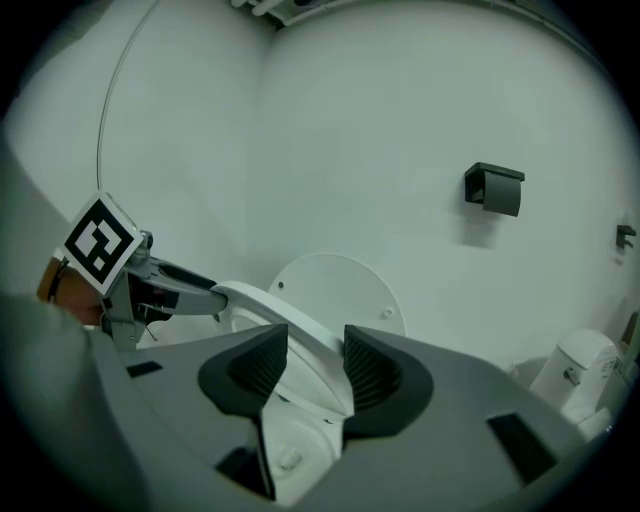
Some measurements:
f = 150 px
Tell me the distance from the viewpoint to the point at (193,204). Around 57.1 cm.
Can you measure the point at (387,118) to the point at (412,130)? Approximately 10.3 cm.
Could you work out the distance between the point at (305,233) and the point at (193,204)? About 55.7 cm apart.
